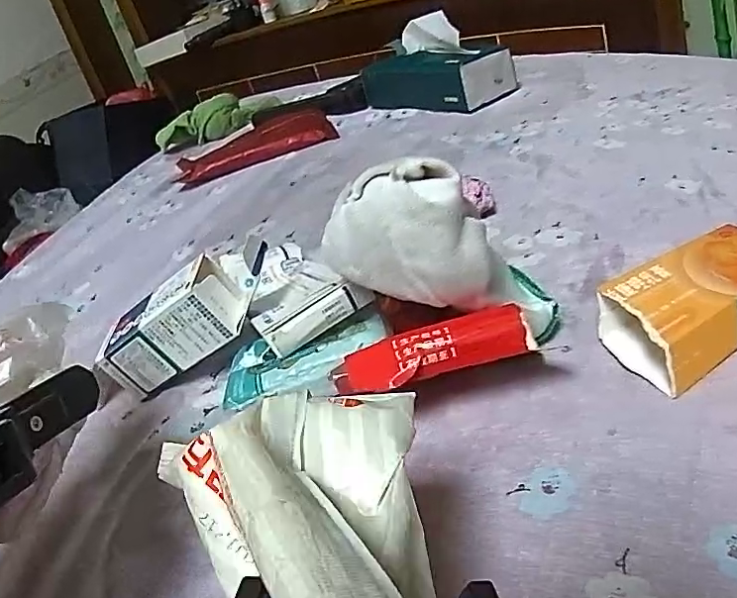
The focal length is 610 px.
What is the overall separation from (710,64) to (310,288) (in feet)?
1.990

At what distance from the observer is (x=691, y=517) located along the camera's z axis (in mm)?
169

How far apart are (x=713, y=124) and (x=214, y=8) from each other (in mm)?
1291

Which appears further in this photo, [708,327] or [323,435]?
[708,327]

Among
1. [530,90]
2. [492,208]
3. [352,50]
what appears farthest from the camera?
[352,50]

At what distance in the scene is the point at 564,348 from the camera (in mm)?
257

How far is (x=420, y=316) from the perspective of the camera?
243 mm

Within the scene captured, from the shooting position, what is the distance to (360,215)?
219mm

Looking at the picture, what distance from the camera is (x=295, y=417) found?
13.3 cm

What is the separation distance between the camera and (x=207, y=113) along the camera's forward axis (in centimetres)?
74.5

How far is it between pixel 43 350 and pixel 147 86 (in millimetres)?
1603

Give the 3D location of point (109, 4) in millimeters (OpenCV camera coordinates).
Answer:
(-719, -892, 1505)

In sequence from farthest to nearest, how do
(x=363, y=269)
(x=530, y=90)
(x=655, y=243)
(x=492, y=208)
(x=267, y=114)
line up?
(x=267, y=114) > (x=530, y=90) > (x=492, y=208) > (x=655, y=243) > (x=363, y=269)

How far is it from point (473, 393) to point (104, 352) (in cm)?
18.9

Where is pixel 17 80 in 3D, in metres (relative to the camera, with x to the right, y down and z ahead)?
(-1.048, -0.733, 1.572)

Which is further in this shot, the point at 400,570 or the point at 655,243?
the point at 655,243

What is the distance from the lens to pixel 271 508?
0.370ft

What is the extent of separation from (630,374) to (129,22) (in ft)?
5.307

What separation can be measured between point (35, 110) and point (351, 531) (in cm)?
195.9

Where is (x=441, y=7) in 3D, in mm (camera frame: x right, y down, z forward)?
(137, -575, 1083)

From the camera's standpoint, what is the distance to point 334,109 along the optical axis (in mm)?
690

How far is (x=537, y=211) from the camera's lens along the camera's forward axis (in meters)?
0.371

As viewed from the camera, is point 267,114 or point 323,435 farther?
point 267,114
